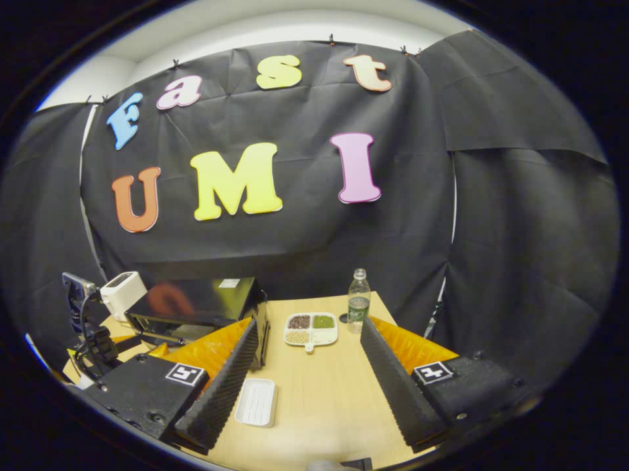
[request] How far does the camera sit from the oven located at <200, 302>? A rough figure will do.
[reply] The depth is 17 in.
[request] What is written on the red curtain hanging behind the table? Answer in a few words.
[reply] The curtain is black; it says "Fast UMI".
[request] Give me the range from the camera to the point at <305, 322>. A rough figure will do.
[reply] The camera is 24 in from the point at <305, 322>.
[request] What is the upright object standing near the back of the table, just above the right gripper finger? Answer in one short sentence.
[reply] It is a clear plastic bottle.
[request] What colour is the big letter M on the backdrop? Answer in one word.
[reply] Yellow
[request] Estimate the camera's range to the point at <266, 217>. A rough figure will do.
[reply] Roughly 29 in from the viewpoint.
